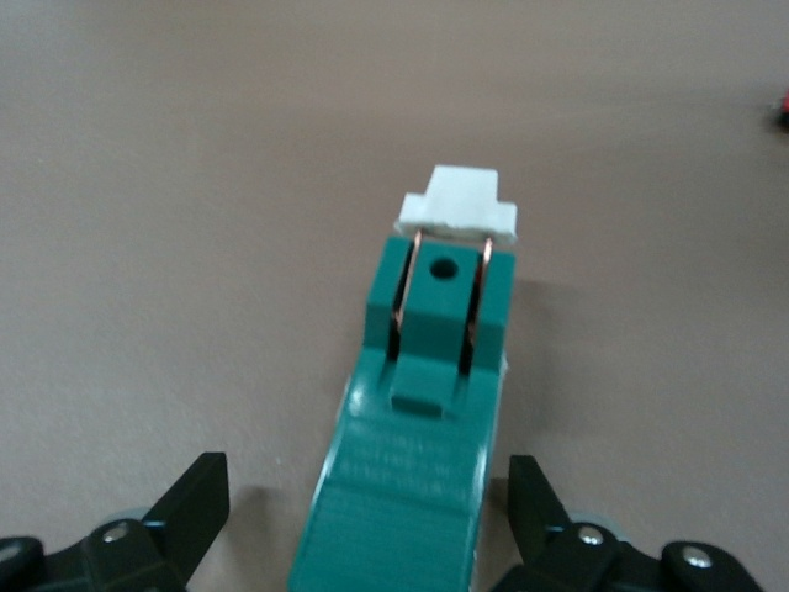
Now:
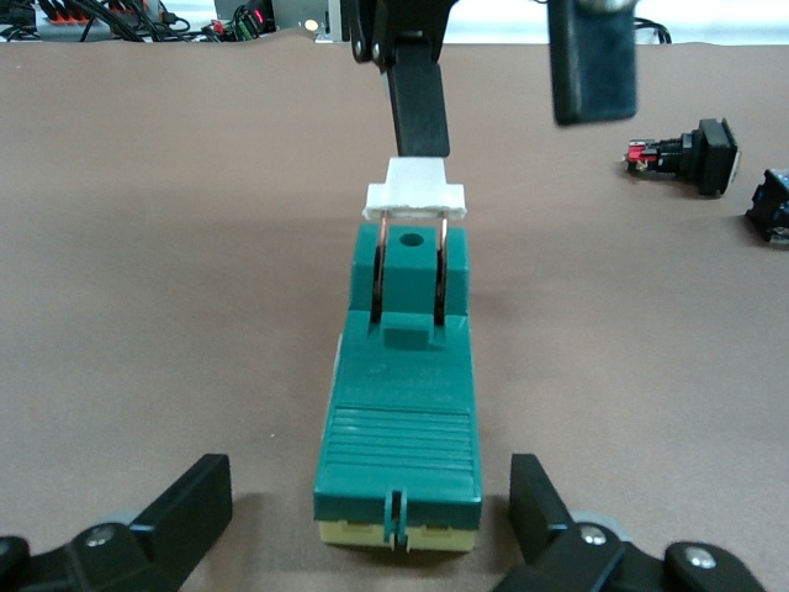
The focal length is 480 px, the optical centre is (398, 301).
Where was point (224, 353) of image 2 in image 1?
[244, 347]
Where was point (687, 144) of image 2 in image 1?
out of view
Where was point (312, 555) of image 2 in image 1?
out of view
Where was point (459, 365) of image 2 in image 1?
[472, 444]
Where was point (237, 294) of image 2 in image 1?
[266, 270]
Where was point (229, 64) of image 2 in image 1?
out of view
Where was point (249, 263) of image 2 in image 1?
[284, 229]
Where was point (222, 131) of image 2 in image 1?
[279, 33]
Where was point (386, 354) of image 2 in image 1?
[392, 416]
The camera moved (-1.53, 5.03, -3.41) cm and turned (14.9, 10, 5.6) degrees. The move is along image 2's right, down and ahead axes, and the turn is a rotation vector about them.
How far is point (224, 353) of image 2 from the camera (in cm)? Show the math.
Match in image 1: (244, 347)
Lens distortion: small
With the camera's turn undone = (244, 347) rotated by (-14.9, -10, -5.6) degrees = (143, 511)
Shift in y = 511 - 353 = 158 px
Pixels from centre = 511 - 301 = 210 px
Depth = (focal length * move down - pixels from centre * move ahead) / shift = (480 * 5.03 - 210 * (-3.41)) / 158 = (2414.4 - (-716.1)) / 158 = 3130.5 / 158 = 19.8 cm
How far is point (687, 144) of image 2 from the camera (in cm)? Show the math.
Match in image 1: out of view, so can't triangulate
Estimated depth ~ 31.1 cm
